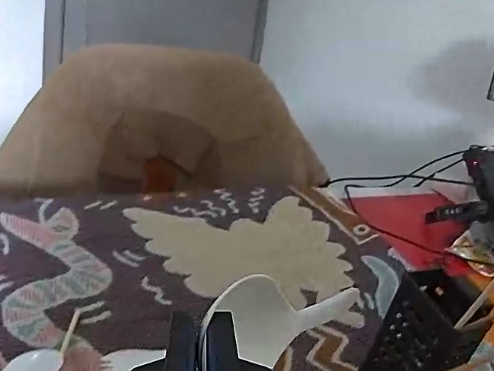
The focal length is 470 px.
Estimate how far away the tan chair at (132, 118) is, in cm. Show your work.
Physical size ≈ 47.6 cm
Endpoints: (14, 123), (290, 112)
Size in pixels = √((290 - 14)² + (123 - 112)²) = 276 px
Distance = focal length · physical size / size in pixels = 470 · 47.6 / 276 = 81.1 cm
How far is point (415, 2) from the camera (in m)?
1.074
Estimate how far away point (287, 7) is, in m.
1.672
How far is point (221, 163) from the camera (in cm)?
81.1
